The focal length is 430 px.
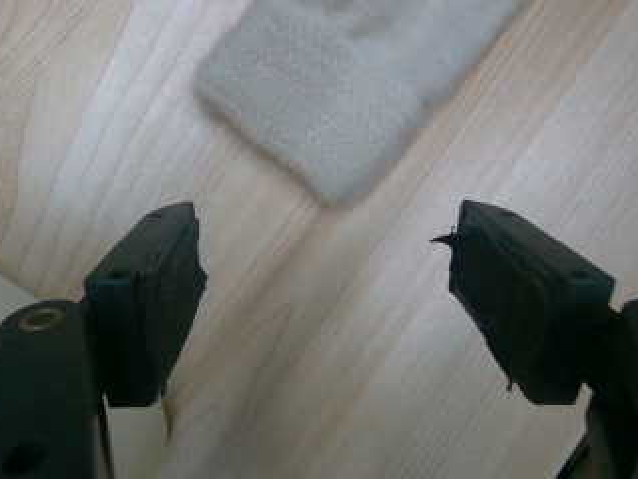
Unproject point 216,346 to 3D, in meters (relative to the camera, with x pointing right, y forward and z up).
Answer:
(-0.040, 0.167, -0.042)

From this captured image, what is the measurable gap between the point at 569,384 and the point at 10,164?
19.6cm

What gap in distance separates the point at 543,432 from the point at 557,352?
123 millimetres

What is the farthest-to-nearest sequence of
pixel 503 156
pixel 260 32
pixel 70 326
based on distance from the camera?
pixel 503 156
pixel 260 32
pixel 70 326

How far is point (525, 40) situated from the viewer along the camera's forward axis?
18.0 centimetres

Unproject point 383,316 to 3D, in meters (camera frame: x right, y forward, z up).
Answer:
(0.025, 0.172, -0.030)

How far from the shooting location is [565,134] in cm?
17.9

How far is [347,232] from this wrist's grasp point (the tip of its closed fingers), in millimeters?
61

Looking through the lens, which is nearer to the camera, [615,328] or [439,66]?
[615,328]

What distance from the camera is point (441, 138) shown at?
0.176 m

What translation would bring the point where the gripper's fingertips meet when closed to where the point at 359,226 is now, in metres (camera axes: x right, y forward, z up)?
(0.012, 0.061, 0.007)

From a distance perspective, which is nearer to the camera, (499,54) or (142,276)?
(142,276)

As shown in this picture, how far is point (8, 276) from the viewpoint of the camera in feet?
0.534

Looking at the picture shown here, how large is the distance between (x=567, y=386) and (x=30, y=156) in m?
0.190

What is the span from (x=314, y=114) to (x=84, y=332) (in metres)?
0.115

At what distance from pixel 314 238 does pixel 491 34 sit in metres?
0.107

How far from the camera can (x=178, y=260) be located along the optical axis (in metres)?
0.088

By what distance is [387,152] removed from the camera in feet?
0.541

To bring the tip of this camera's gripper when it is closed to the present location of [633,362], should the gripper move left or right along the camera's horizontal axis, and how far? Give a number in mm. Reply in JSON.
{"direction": "right", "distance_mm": 41}

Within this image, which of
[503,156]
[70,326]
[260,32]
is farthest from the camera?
[503,156]

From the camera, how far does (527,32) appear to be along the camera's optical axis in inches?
7.08

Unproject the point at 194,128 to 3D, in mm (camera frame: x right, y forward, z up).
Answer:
(-50, 170, 44)

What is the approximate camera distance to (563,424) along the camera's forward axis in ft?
0.574

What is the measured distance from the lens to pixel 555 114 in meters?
0.179

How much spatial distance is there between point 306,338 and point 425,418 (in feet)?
0.185

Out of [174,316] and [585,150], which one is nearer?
[174,316]

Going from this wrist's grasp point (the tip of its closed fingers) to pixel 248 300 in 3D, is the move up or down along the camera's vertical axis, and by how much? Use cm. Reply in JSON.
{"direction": "down", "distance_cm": 2.2}
